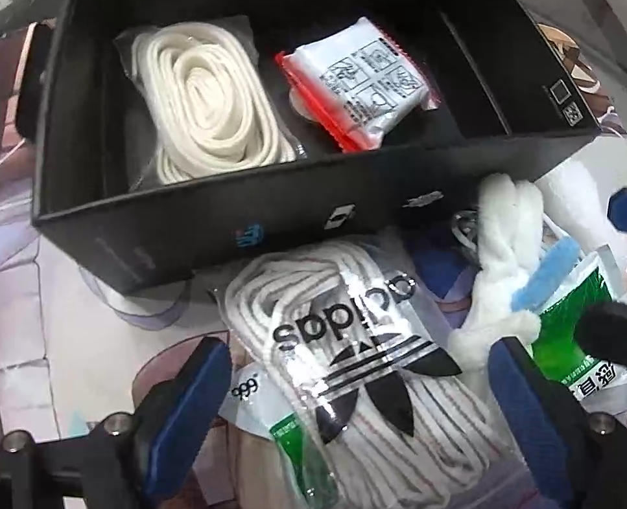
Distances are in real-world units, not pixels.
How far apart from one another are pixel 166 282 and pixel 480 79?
0.510 feet

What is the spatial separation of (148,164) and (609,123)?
293 mm

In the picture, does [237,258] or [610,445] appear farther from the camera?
[237,258]

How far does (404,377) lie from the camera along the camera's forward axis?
0.343ft

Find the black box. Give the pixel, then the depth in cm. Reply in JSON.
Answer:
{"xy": [299, 206], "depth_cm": 10.1}

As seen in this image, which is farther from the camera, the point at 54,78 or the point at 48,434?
the point at 48,434

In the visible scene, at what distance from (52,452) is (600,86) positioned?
371 millimetres

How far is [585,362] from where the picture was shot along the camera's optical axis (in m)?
0.125

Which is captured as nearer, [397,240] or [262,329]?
[262,329]

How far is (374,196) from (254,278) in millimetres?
44

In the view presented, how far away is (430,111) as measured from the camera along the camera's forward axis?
174 mm

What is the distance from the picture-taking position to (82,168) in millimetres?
96

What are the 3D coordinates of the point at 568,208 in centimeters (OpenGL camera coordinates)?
(12.2, 2.1, -16.2)

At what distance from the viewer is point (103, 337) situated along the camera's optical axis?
126 millimetres

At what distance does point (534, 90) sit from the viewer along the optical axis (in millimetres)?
131

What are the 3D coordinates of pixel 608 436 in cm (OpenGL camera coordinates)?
(5.9, -3.9, -5.9)

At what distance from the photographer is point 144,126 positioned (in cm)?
14.0

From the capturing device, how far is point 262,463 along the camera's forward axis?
124 mm

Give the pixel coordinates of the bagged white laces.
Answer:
[363, 386]
